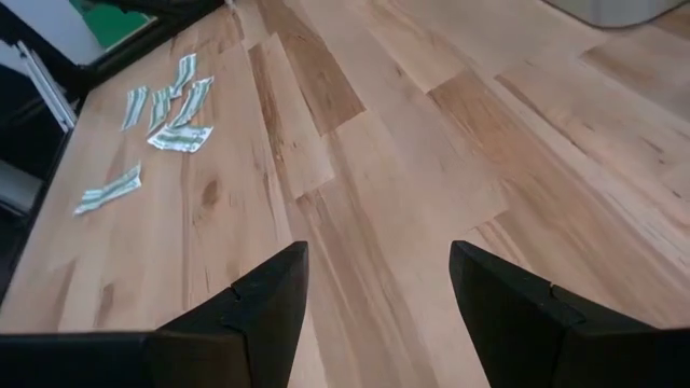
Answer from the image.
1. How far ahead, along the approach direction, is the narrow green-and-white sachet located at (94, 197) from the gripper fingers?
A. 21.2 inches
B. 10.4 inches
B. 10.4 inches
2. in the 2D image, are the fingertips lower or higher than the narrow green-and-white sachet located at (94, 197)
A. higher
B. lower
B. lower
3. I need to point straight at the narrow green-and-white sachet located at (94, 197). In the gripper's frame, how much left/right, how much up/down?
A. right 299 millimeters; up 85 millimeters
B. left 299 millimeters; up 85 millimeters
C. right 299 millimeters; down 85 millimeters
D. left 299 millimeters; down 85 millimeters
D. left 299 millimeters; down 85 millimeters
